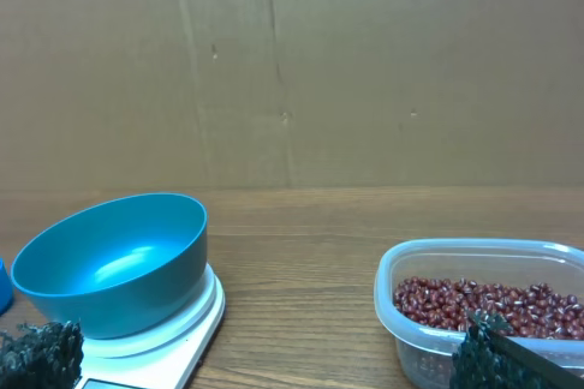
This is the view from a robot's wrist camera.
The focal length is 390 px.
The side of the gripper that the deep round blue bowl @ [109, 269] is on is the left.
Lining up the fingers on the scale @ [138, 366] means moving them 0.11 m left and 0.18 m down.
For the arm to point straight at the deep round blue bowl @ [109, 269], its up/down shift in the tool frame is 0.16 m down.
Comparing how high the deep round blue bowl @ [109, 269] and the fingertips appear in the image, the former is higher.
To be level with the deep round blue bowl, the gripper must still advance 0.26 m.
